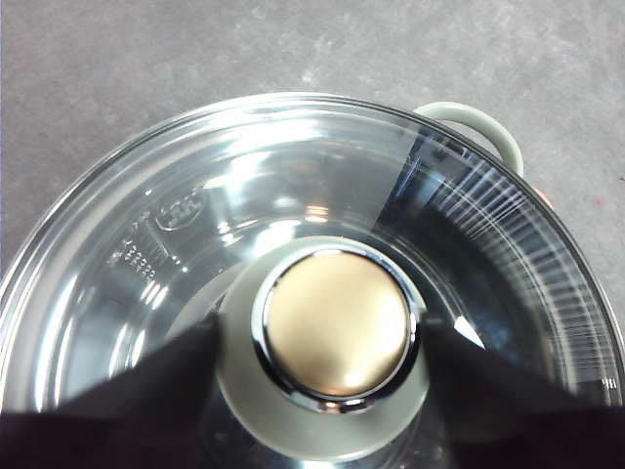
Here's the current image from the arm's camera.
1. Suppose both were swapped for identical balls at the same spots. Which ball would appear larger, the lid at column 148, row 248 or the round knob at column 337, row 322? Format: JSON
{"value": "the round knob"}
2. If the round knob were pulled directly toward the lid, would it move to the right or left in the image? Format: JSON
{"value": "left"}
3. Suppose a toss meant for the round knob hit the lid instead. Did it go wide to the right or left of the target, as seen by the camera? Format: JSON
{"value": "left"}
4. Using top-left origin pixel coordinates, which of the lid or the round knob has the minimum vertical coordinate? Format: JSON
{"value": "the lid"}
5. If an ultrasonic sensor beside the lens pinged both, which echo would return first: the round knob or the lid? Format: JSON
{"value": "the round knob"}
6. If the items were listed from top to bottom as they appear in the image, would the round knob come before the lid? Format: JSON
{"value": "no"}
